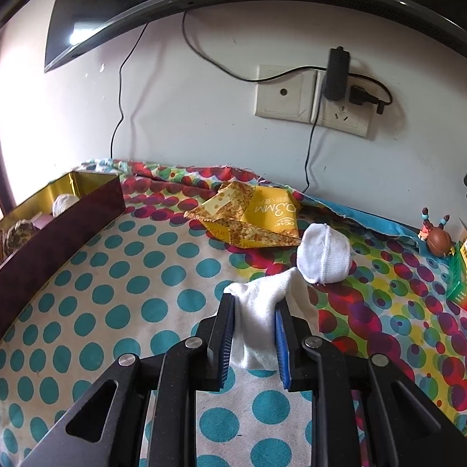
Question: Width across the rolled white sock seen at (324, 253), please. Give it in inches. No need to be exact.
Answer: roughly 2 in

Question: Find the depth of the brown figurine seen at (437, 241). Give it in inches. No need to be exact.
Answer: Estimated at 9 in.

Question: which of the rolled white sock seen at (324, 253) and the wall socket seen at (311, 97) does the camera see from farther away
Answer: The wall socket lies farther out.

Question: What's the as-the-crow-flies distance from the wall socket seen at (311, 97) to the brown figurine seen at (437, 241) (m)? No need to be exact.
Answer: I get 0.27 m.

